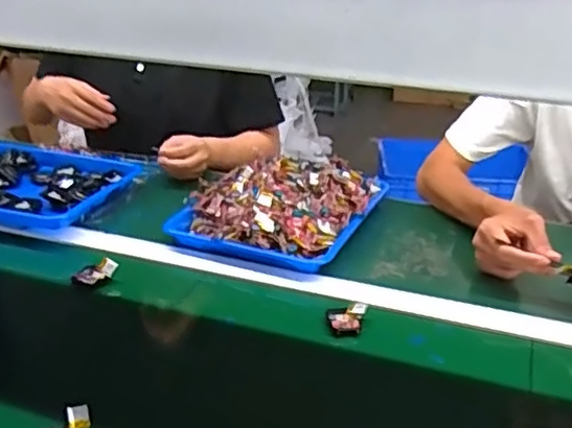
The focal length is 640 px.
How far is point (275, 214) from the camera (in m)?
0.924
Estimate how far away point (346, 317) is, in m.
0.737
